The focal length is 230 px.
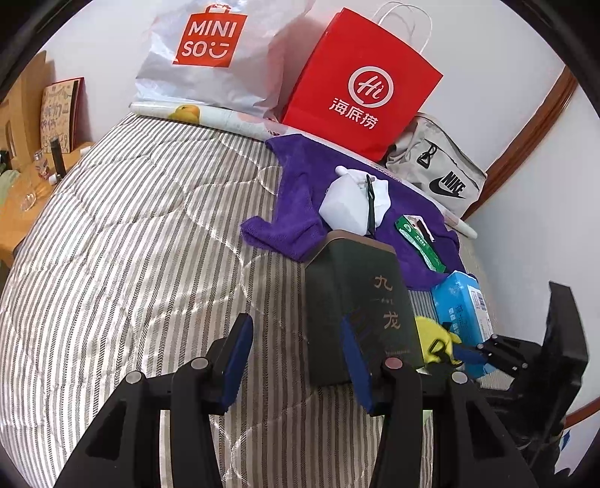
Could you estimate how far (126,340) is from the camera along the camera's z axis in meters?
0.13

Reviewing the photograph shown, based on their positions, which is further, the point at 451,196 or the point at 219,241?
the point at 451,196

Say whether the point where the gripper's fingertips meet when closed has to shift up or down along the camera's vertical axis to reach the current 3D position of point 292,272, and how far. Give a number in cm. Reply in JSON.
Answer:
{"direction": "up", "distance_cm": 2.3}

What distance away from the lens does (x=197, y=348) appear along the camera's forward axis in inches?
6.00

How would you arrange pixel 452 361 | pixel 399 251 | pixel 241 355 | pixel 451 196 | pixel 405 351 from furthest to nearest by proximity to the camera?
pixel 451 196 > pixel 399 251 > pixel 452 361 > pixel 405 351 > pixel 241 355

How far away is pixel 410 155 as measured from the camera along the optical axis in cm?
43.4

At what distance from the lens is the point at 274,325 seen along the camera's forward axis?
0.19 meters

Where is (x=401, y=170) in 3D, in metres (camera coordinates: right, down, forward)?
(0.240, -0.206, 0.456)

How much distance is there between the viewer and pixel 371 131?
0.39 metres

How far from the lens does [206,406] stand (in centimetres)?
6.6

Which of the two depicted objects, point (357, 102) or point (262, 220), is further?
point (357, 102)

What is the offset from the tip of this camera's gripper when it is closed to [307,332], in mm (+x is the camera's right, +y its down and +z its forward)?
(10, 29, 69)

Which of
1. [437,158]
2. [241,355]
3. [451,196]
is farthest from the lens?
[451,196]

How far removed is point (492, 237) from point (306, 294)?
0.78m

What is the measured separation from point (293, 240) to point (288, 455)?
18.6 cm

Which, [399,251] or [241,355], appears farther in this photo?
[399,251]

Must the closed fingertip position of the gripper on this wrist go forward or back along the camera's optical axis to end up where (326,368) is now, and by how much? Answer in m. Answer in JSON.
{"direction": "forward", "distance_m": 0.030}

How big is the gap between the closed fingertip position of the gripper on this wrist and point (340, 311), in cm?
4.1

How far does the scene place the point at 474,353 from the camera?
170mm

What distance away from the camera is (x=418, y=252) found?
1.135 feet

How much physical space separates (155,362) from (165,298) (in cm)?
5.2

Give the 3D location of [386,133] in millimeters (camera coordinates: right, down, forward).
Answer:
(183, -258, 387)

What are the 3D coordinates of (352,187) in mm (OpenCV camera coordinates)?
(69, -89, 265)

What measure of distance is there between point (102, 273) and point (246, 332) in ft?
0.47

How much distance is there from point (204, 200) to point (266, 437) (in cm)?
23.2

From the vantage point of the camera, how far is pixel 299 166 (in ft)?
0.84

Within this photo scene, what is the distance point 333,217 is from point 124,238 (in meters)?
0.21
